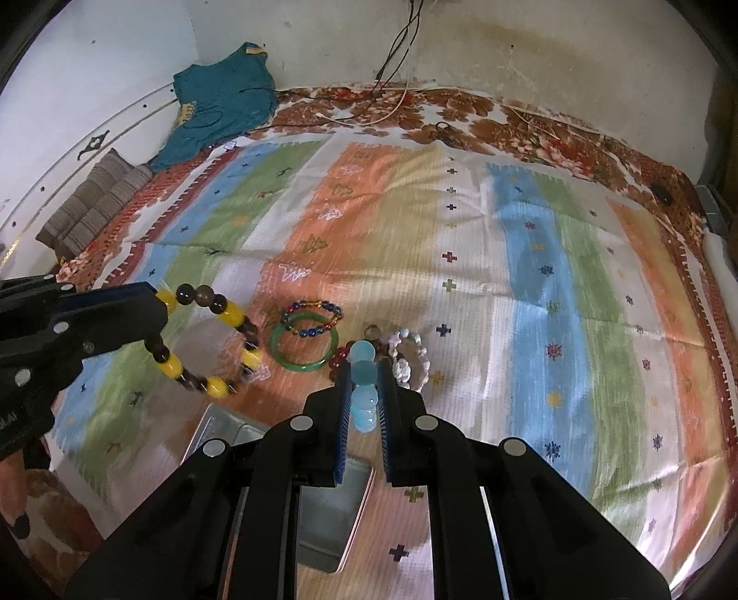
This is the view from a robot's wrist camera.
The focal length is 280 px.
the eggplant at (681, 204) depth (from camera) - not in this picture
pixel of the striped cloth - (461, 230)
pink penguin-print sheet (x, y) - pink penguin-print sheet not found
